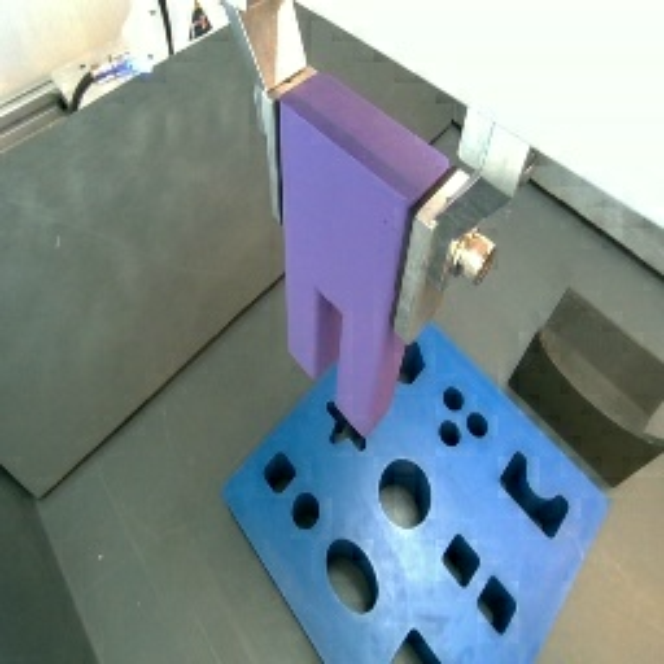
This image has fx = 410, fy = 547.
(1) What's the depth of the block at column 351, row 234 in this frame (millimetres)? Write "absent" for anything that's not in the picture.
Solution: 131 mm, roughly.
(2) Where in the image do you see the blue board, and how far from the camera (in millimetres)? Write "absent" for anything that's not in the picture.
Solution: column 416, row 509, 369 mm
